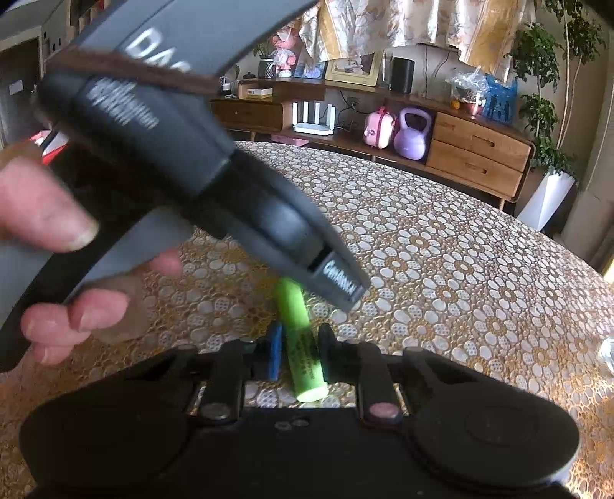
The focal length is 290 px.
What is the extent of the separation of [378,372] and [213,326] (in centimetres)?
12.0

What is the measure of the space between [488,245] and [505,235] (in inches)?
1.84

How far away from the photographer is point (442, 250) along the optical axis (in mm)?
234

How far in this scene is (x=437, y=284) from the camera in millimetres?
202

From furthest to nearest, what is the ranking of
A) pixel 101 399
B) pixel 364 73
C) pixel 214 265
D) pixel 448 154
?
pixel 364 73
pixel 448 154
pixel 214 265
pixel 101 399

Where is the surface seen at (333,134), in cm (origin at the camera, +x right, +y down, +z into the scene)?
(18.7, -75.0, 156.6)

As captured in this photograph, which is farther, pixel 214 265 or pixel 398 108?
pixel 398 108

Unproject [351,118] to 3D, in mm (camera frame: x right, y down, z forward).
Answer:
(312, -898, 1617)

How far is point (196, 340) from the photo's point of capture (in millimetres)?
158

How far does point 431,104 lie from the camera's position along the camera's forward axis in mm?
1148

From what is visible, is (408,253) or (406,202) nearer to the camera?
(408,253)

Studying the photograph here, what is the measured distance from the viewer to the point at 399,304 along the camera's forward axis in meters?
0.186

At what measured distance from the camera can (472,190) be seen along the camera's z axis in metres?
1.400

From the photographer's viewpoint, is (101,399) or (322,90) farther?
(322,90)

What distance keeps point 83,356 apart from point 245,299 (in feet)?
0.392

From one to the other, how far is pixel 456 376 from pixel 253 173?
0.082 meters

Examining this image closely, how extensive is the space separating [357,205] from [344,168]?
0.095 meters

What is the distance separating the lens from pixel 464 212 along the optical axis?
0.293 metres

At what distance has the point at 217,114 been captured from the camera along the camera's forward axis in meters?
1.677

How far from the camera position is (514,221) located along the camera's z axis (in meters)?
0.291

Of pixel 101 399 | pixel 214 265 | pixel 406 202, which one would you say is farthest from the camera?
pixel 406 202

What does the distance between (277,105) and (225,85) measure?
61.0 cm

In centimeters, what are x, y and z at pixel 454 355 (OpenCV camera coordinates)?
(9.6, 5.9, 15.5)
